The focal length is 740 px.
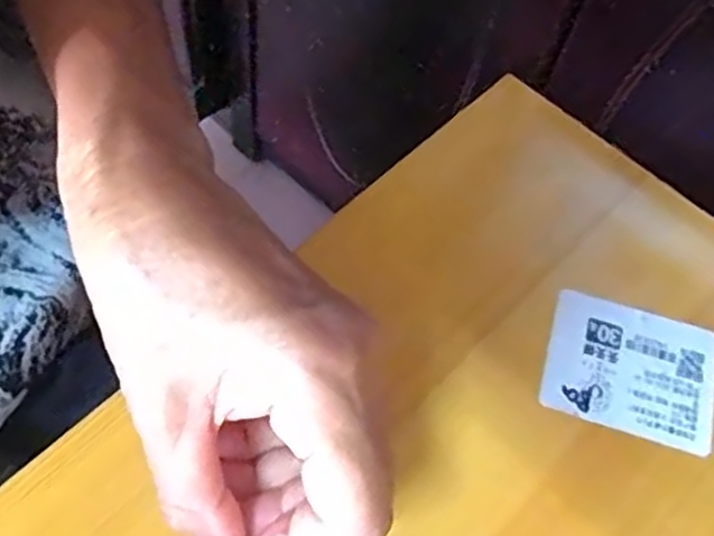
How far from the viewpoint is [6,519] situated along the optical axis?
0.741 feet

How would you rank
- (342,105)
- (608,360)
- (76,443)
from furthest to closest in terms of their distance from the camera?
1. (342,105)
2. (608,360)
3. (76,443)

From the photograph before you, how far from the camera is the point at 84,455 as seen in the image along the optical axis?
0.24 m

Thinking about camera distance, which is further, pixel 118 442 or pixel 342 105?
pixel 342 105

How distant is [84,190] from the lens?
19.5 cm

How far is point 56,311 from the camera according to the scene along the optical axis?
0.29 meters

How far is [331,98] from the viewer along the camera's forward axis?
0.57 meters

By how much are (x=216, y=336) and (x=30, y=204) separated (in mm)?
162

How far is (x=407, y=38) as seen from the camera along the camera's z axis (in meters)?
0.54

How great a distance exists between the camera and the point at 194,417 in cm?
19.3

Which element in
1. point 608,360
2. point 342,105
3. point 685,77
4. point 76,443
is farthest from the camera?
point 342,105

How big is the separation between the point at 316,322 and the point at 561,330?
13.1cm

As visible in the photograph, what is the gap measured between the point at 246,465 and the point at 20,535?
7.6 centimetres

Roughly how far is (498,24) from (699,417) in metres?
0.31

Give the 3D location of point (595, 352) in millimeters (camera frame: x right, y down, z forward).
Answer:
(87, 31, 278)

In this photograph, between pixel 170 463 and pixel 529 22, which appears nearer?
pixel 170 463

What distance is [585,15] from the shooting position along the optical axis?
1.515 feet

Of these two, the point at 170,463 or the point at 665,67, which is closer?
the point at 170,463

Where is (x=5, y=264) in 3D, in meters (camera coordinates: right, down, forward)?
(-0.142, -0.002, 0.286)

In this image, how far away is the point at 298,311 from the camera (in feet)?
0.61

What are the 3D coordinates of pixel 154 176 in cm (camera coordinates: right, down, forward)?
(-5.5, -2.4, 19.5)

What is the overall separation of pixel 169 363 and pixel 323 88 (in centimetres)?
41.5
